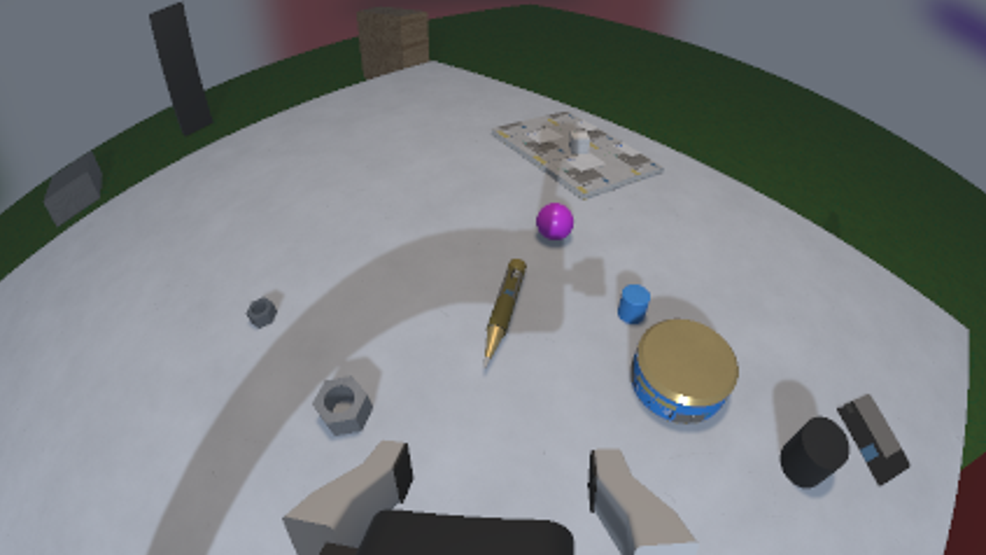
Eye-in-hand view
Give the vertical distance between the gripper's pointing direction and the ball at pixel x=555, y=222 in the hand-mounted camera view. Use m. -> up: 0.052 m
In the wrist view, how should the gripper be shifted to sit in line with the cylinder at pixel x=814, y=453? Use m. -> right: 0.214 m, down: 0.080 m
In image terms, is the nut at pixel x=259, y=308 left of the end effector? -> yes
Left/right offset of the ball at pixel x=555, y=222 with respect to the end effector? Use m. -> right: 0.024 m
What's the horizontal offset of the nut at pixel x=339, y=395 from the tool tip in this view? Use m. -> left: 0.144 m
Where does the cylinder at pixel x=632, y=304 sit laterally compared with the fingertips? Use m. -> right: 0.090 m
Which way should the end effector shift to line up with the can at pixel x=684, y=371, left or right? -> right
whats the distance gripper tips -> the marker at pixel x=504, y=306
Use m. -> 0.233 m
